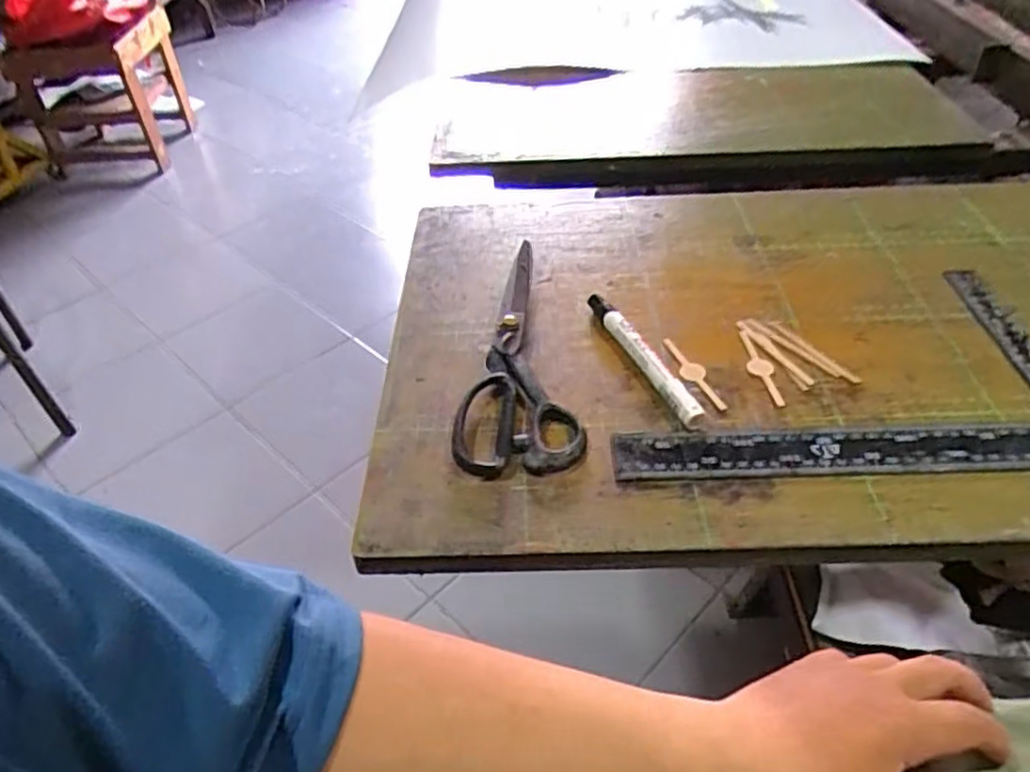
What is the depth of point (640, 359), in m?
0.493
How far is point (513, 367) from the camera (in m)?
0.503
